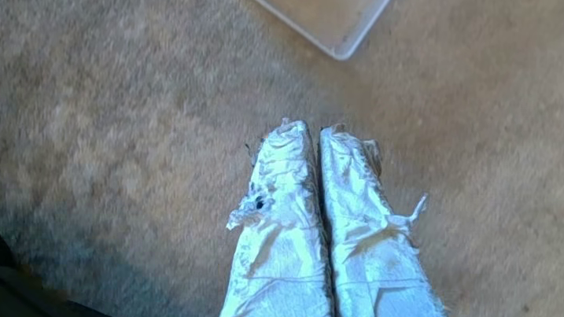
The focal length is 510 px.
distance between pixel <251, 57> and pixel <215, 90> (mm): 52
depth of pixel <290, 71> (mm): 538
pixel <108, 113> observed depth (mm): 541
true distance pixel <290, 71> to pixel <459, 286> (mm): 303
